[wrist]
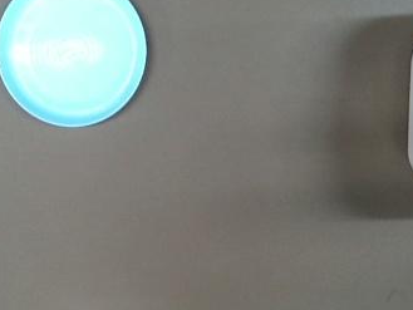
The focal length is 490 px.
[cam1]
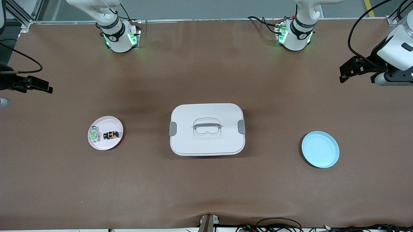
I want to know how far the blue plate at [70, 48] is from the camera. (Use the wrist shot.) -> Around 59 cm
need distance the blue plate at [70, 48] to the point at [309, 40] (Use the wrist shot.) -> Around 29 cm
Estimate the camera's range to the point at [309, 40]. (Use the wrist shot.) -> Around 62 cm
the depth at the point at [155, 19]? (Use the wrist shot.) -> Around 60 cm
